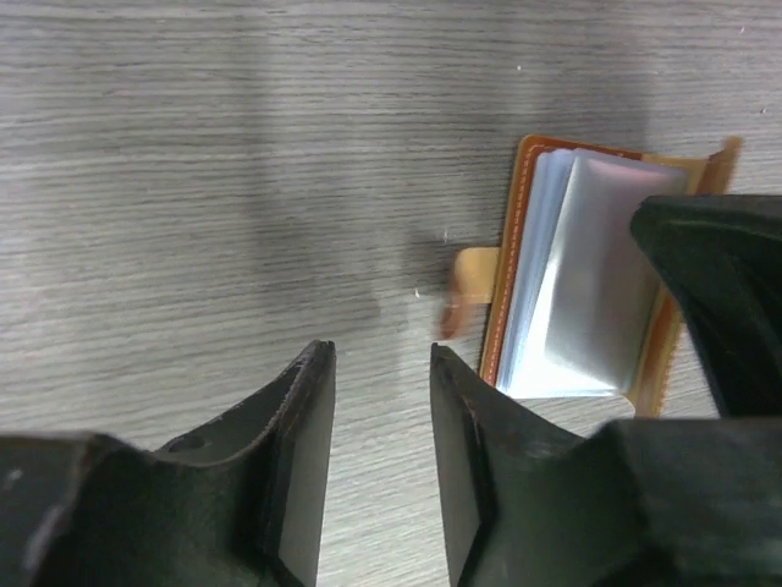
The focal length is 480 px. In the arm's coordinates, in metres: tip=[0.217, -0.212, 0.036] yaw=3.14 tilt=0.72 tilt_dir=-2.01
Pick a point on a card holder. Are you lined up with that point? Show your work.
Card holder: at (484, 272)
Going straight down, the gripper lands at: (359, 333)
Gap right in the picture ~ 0.048 m
Gap up in the picture ~ 0.019 m
Picture right, in the arm's axes = (cos(yaw), sin(yaw)) = (cos(3.14), sin(3.14)) = (-1.000, 0.002)
Picture up, in the arm's axes = (-sin(yaw), cos(yaw)) = (-0.002, -1.000)
Move = gap right * picture right + gap up * picture up = 0.048 * (-1.000, 0.002) + 0.019 * (-0.002, -1.000) = (-0.048, -0.019) m
New position = tip + move = (0.217, -0.212) + (-0.048, -0.019) = (0.169, -0.231) m
Distance to move = sqrt((-0.048)**2 + (-0.019)**2) = 0.052 m
Lined up (within 0.02 m)? 0.052 >= 0.02, so no
